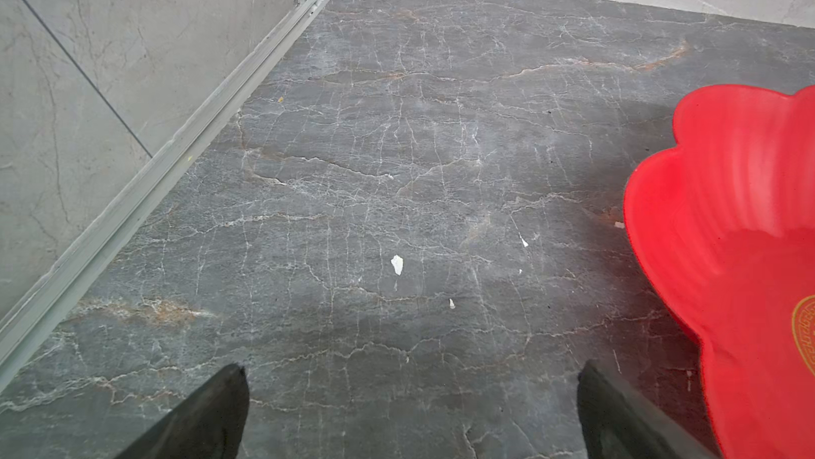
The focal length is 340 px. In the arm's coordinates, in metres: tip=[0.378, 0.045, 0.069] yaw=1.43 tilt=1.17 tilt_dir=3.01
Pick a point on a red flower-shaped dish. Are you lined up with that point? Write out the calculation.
Red flower-shaped dish: pixel (758, 210)
Going straight down, the gripper lands at: (410, 426)
Gap right in the image ≈ 0.203 m
Gap up in the image ≈ 0.097 m
Image right, in the arm's axes = (cos(yaw), sin(yaw)) = (cos(1.43), sin(1.43)) = (0.140, 0.990)
Image up, in the arm's axes = (-sin(yaw), cos(yaw)) = (-0.990, 0.140)
Move = gap right × image right + gap up × image up = 0.203 × (0.140, 0.990) + 0.097 × (-0.990, 0.140) = (-0.068, 0.215) m
Goal = tip + move = (0.378, 0.045) + (-0.068, 0.215) = (0.310, 0.260) m
Length of the move = √((-0.068)² + 0.215²) = 0.225 m
Lined up (within 0.02 m)? 0.225 ≥ 0.02, so no
